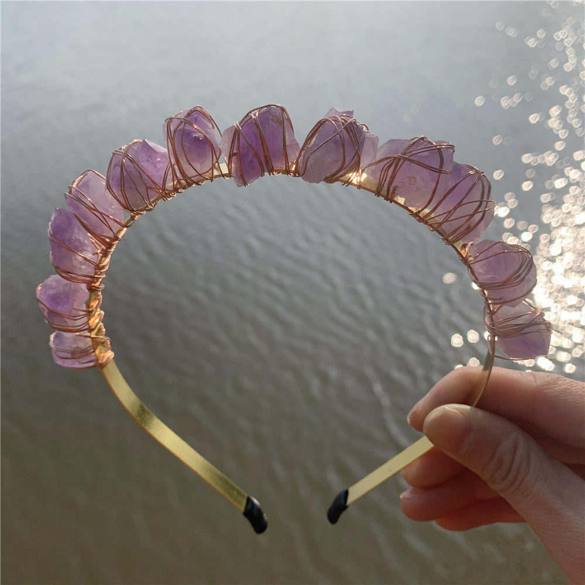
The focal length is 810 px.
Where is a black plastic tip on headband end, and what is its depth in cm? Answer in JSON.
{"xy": [255, 515], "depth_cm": 28.3}
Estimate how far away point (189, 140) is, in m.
0.223
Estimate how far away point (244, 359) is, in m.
0.342
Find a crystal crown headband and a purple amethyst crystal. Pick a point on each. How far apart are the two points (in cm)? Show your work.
Crystal crown headband: at (244, 164), depth ≈ 22.4 cm
Purple amethyst crystal: at (412, 171), depth ≈ 22.7 cm
Gap in the image plane ≈ 4.7 cm
Depth gap = 22.7 - 22.4 = 0.3 cm
Distance = √(gap in the image plane² + depth gap²) = √(4.7² + 0.3²) = 4.7 cm
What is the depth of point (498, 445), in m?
0.257
